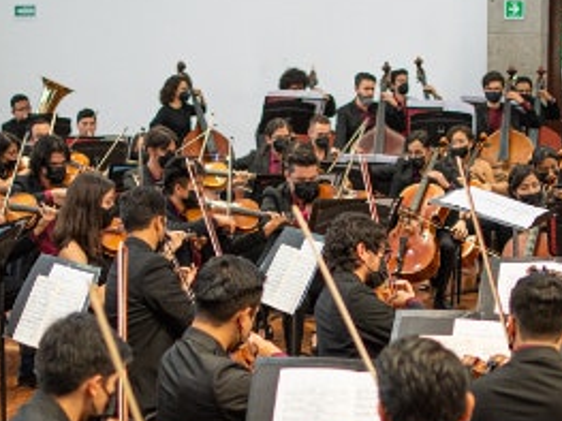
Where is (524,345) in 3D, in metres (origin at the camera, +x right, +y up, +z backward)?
(0.62, -0.34, -4.30)

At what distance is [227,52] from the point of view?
16.2 m

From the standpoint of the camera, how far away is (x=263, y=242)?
28.5 feet

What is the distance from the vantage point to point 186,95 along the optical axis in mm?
13158

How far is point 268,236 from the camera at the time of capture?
8580mm

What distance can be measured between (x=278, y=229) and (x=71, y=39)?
8382mm

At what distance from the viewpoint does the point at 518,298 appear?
14.1 feet

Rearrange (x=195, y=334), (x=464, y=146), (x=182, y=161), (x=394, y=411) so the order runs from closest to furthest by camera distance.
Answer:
(x=394, y=411), (x=195, y=334), (x=182, y=161), (x=464, y=146)

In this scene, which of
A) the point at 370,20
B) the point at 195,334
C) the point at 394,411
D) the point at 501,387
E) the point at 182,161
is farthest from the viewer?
the point at 370,20

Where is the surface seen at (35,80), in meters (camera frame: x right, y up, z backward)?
(-2.40, 1.27, -16.59)

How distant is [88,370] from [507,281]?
8.28ft

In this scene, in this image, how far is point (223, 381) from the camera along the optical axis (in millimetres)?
4807

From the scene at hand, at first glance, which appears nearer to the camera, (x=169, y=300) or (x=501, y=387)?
(x=501, y=387)

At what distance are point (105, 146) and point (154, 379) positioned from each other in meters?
5.39

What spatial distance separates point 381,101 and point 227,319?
7.75 meters

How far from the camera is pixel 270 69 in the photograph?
16.1 metres

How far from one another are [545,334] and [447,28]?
38.1ft

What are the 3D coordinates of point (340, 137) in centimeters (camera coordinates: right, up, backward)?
(46, 56, -1303)

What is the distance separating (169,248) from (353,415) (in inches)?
113

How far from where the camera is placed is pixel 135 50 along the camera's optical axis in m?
16.4

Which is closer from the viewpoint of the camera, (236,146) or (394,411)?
(394,411)

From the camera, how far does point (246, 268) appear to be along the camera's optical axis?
4.93m

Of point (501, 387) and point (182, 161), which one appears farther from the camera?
point (182, 161)
